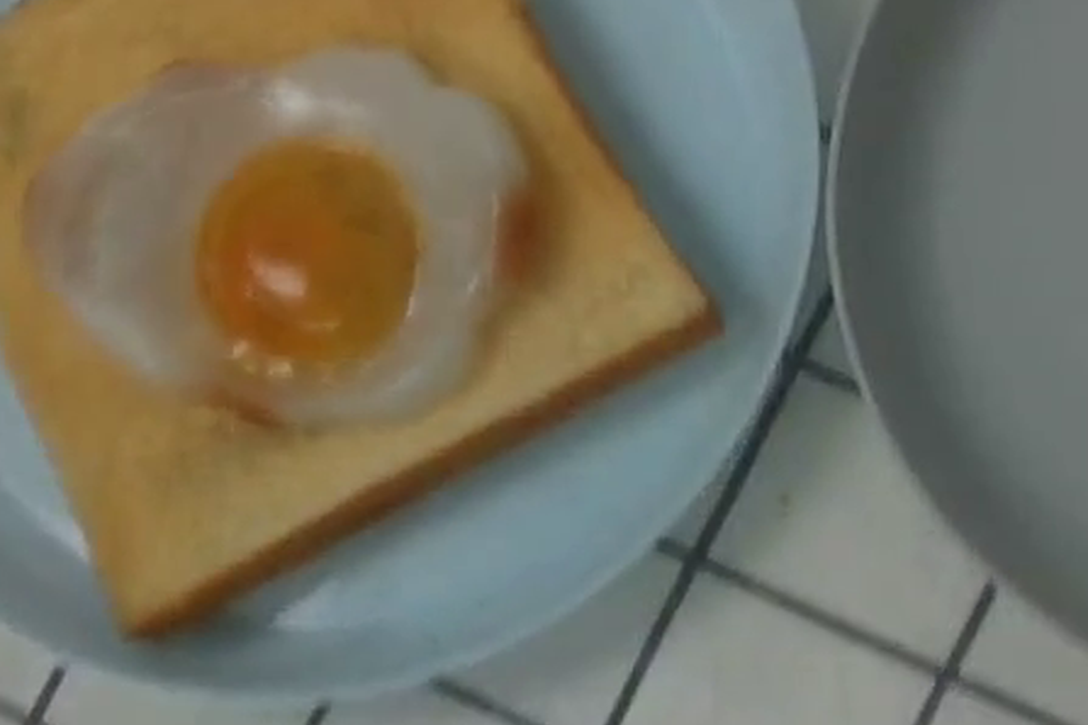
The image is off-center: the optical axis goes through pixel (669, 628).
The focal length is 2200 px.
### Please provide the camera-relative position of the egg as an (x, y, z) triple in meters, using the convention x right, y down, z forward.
(-0.065, -0.067, 0.372)

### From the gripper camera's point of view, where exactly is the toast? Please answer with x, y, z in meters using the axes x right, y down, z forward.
(-0.078, -0.024, 0.379)

